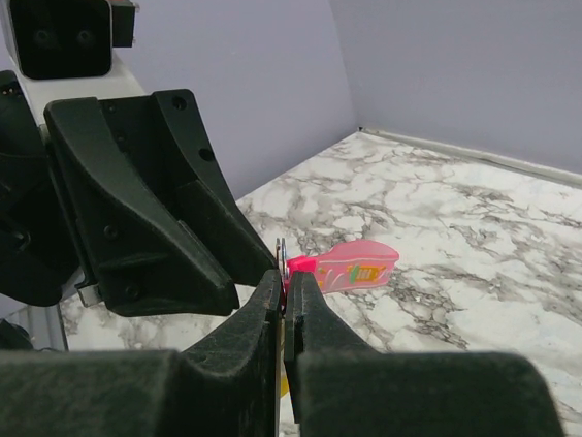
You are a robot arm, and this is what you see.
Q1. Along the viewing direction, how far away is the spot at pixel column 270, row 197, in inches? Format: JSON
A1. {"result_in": 31.9}

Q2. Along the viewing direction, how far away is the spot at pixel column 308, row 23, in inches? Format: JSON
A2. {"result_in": 33.4}

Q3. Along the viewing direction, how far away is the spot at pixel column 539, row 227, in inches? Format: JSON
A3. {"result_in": 20.8}

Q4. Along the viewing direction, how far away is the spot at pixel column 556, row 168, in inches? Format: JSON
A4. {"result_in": 24.4}

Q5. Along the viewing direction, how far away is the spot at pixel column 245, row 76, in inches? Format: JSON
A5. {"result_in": 32.0}

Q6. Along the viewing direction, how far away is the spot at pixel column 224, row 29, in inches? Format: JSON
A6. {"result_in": 30.0}

